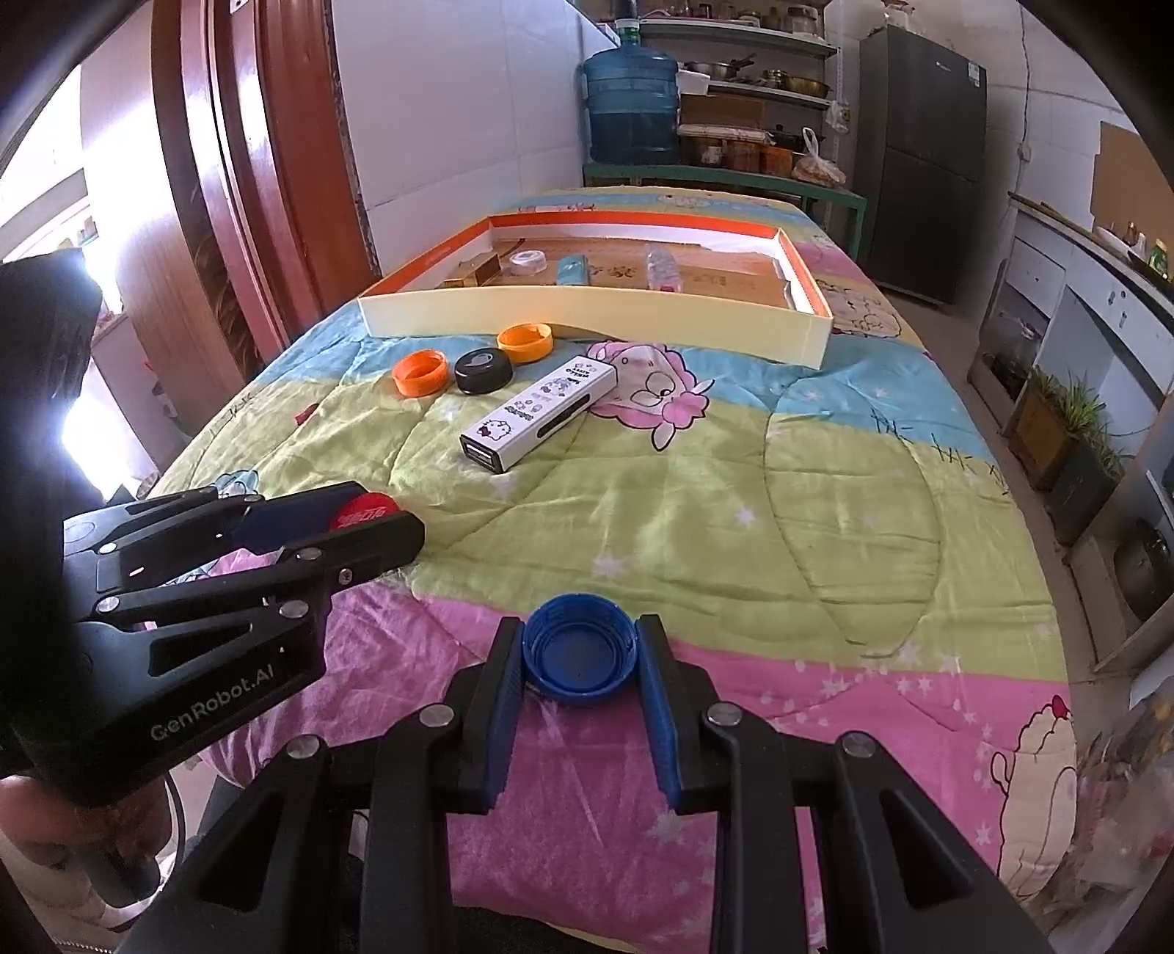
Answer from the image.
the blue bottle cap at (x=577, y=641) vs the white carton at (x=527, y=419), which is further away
the white carton

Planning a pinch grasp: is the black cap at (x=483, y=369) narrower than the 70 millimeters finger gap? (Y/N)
Y

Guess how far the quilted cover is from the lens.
about 147 millimeters

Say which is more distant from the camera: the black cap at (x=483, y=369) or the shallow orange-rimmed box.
the shallow orange-rimmed box

